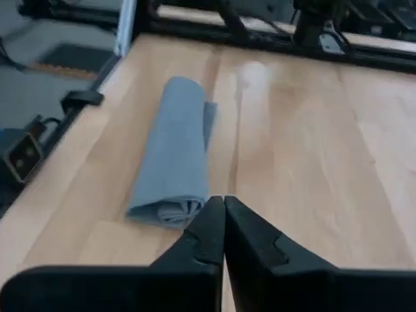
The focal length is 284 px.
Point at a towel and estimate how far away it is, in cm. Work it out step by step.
Position in the image: (172, 151)
Opposite edges: (146, 144), (206, 163)
Apparent span = sqrt((206 - 146)^2 + (163 - 144)^2) = 63 px
Physical span: about 7.3 cm
Distance = focal length * physical span / apparent span = 284 * 7.3 / 63 = 32.9 cm
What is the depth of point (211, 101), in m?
0.443
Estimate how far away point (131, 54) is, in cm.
52.1
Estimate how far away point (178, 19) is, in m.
0.628
